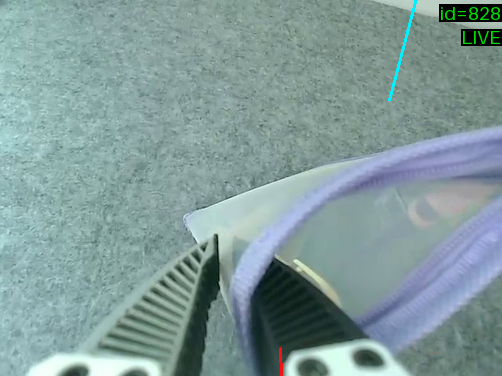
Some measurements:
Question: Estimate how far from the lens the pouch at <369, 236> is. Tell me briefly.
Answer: The pouch at <369, 236> sits about 21.2 centimetres away.

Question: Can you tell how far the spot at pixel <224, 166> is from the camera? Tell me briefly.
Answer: Depth: 26.7 centimetres.

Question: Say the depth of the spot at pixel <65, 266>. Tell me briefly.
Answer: Its depth is about 22.0 centimetres.

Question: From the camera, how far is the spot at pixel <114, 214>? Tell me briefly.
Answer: It's 23.7 centimetres away.

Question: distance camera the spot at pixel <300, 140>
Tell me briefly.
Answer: Estimated at 28.9 centimetres.

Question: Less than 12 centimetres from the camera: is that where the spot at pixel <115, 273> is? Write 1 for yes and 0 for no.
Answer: 0

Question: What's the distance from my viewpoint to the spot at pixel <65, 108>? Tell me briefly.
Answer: Roughly 25.0 centimetres.

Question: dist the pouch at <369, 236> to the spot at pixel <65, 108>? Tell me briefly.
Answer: I'd say 22.0 centimetres.

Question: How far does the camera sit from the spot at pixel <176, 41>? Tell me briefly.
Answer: Roughly 28.5 centimetres.

